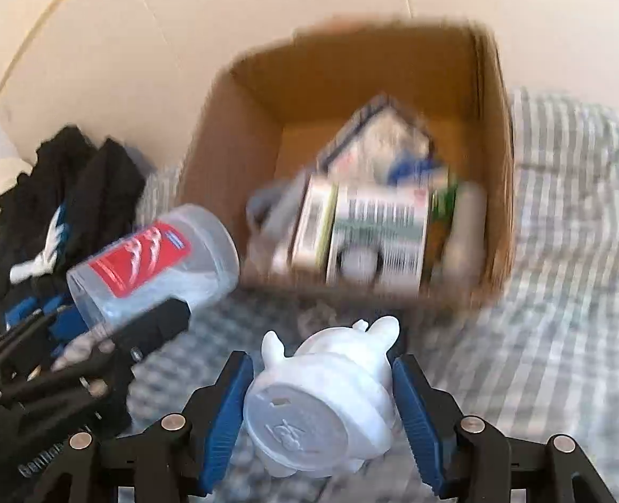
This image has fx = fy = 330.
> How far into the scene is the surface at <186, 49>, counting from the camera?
Around 47.0 cm.
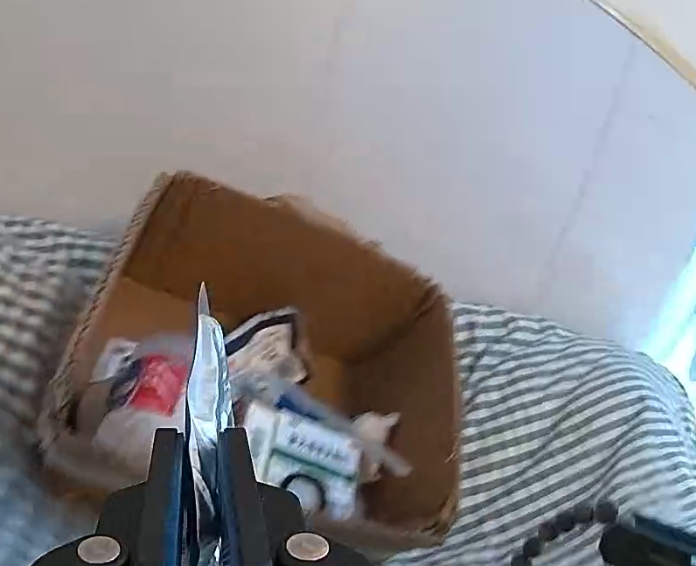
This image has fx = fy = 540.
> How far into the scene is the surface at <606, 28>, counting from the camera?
Around 58.0 cm.
